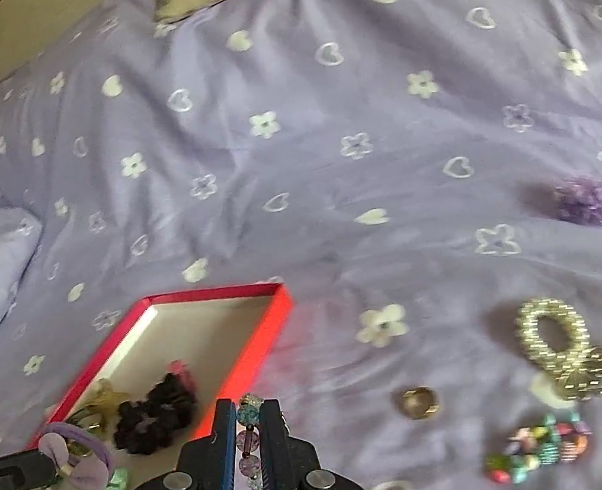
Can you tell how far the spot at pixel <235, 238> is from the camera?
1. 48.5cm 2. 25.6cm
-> 1
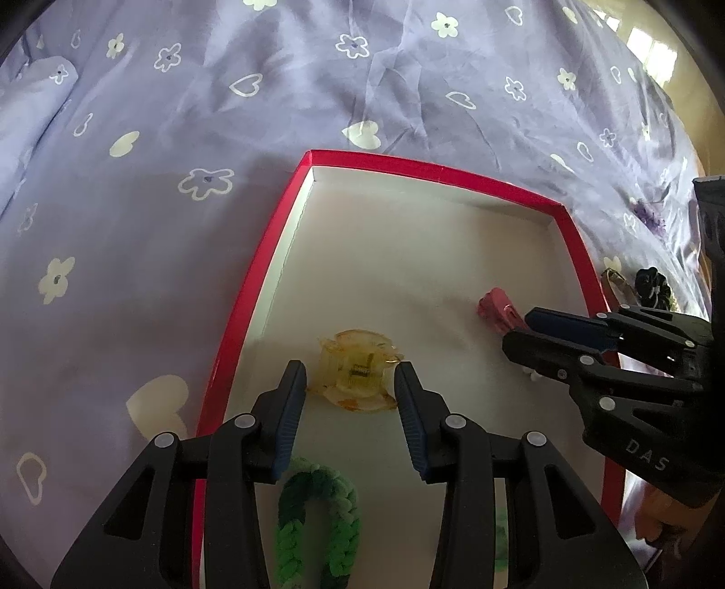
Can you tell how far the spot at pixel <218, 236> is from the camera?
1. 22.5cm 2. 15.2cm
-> 2
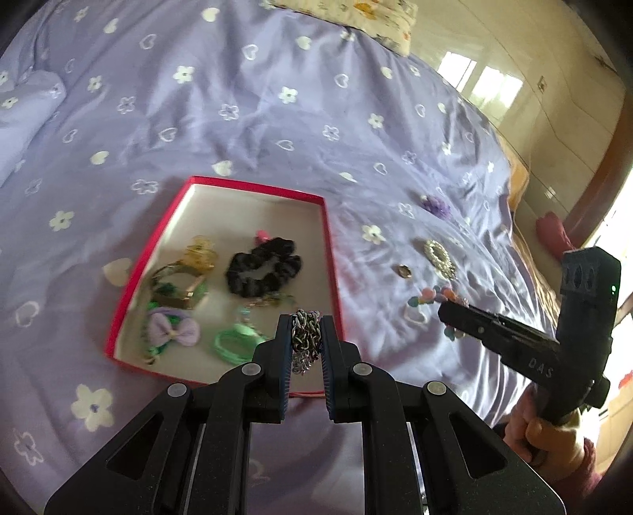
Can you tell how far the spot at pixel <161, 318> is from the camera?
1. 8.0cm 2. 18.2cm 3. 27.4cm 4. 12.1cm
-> 2
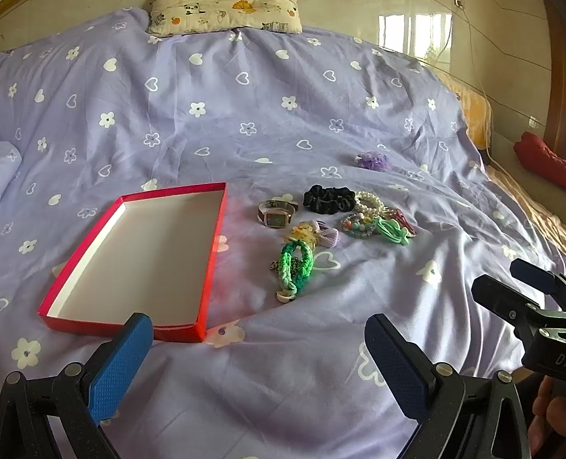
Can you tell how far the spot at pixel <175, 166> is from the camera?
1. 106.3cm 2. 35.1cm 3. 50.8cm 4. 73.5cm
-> 3
